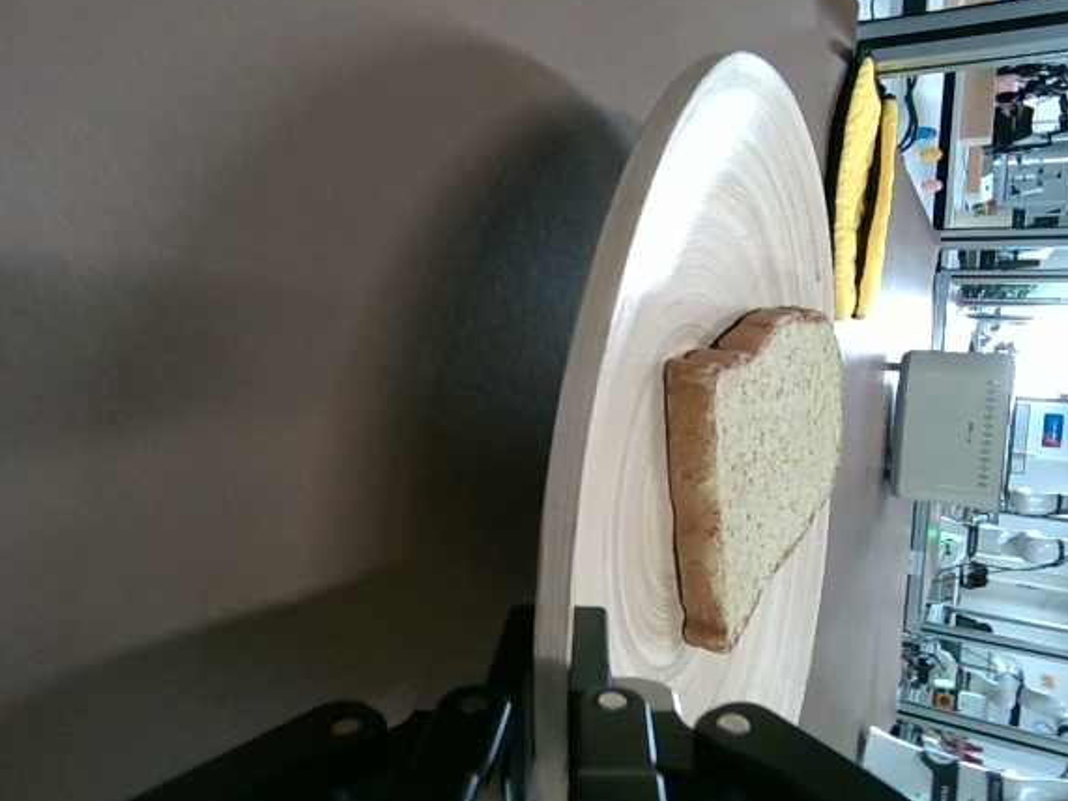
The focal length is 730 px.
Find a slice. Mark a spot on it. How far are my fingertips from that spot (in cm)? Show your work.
Where the fingertips would meet: pixel (557, 677), depth ≈ 16.4 cm
Slice: pixel (752, 399), depth ≈ 27.0 cm
Forward = object depth − fingertip depth = 27.0 − 16.4 = 10.6 cm
Right of the fingertips ≈ 6.6 cm
Down from the fingertips ≈ -6.4 cm
Distance = √(forward² + right² + down²) = √(10.6² + 6.6² + (-6.4)²) = 14.0 cm
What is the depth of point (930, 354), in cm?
115.2
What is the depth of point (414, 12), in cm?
18.5
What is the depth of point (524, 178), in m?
0.234
